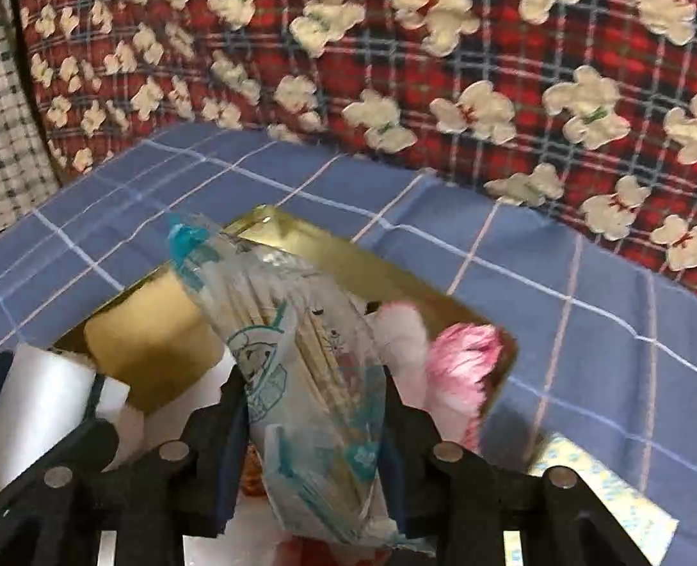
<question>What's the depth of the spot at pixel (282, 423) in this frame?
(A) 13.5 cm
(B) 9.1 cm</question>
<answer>(B) 9.1 cm</answer>
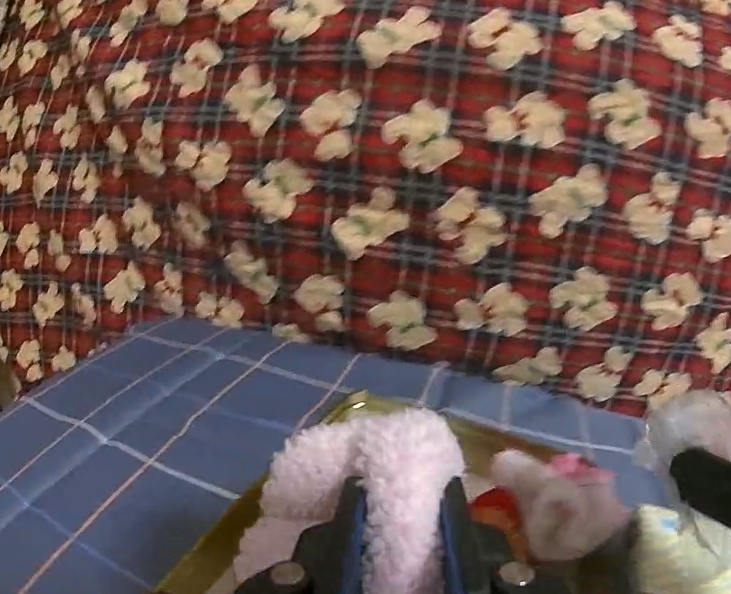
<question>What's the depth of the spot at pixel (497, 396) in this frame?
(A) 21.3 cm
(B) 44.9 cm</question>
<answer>(B) 44.9 cm</answer>
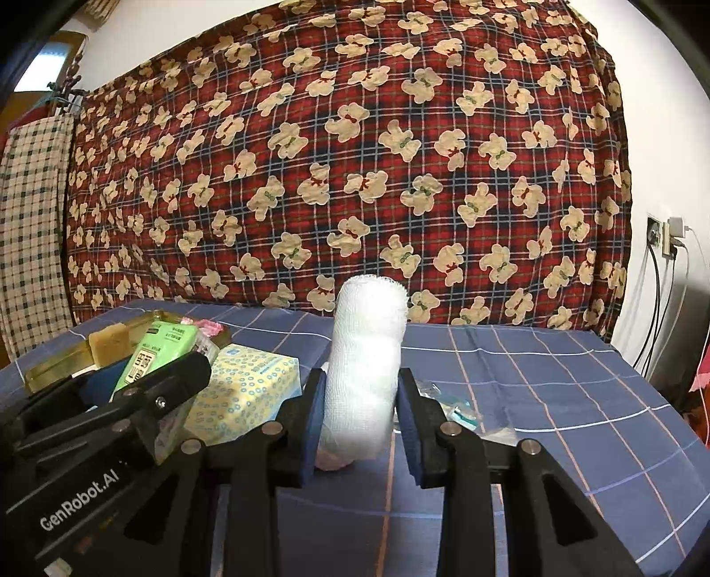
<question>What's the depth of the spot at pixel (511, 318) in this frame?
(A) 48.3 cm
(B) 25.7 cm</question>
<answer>(A) 48.3 cm</answer>
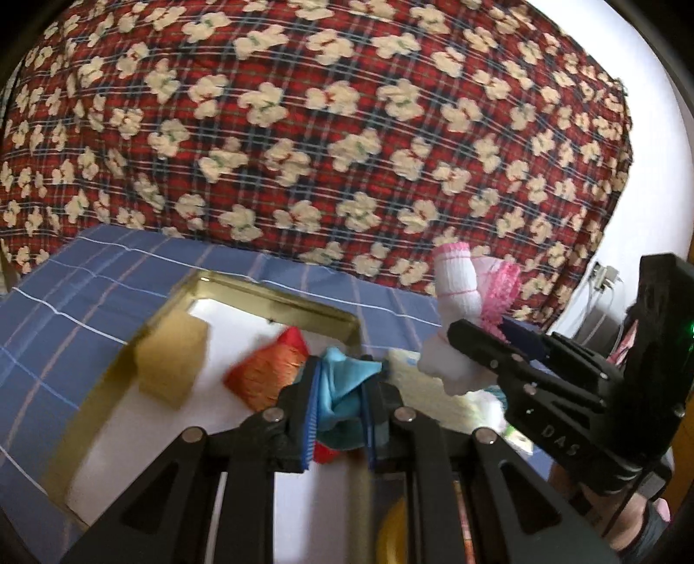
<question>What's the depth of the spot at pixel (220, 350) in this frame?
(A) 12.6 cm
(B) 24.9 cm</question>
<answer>(B) 24.9 cm</answer>
